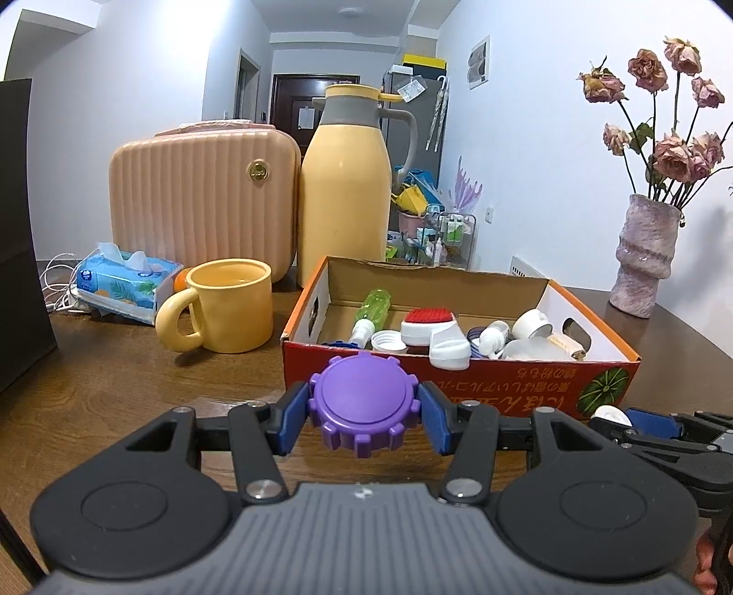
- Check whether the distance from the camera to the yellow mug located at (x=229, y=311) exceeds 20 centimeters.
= yep
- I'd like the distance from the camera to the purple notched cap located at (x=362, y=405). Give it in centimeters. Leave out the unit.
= 13.1
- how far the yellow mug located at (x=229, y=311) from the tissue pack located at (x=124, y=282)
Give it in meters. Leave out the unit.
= 0.166
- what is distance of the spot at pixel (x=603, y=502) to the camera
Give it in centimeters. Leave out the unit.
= 4.6
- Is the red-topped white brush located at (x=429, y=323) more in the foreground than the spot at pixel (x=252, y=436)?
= nope
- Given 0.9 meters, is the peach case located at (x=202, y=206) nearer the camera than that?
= yep
